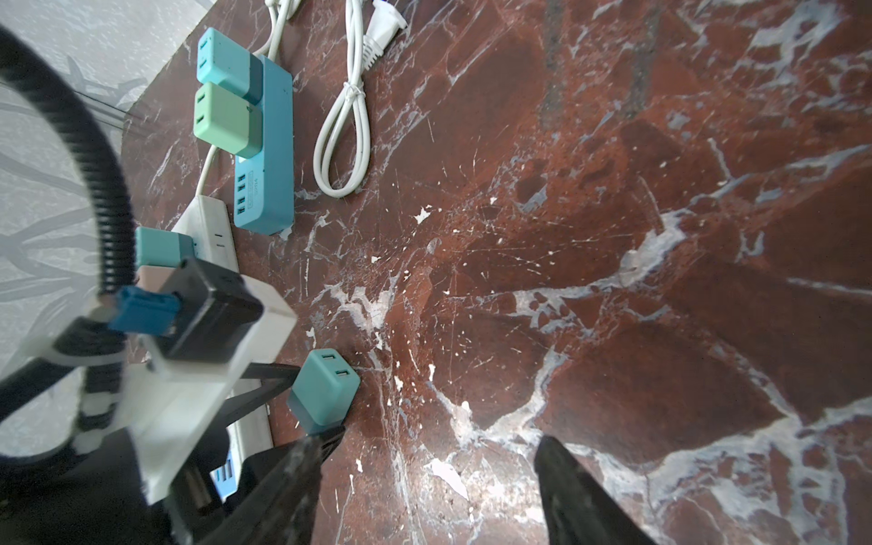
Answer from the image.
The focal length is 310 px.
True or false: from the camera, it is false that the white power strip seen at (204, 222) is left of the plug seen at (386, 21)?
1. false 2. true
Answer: 1.
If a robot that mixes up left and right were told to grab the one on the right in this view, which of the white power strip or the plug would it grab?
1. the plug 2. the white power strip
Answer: 2.
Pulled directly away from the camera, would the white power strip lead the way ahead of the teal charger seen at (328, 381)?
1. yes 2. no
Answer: 1.
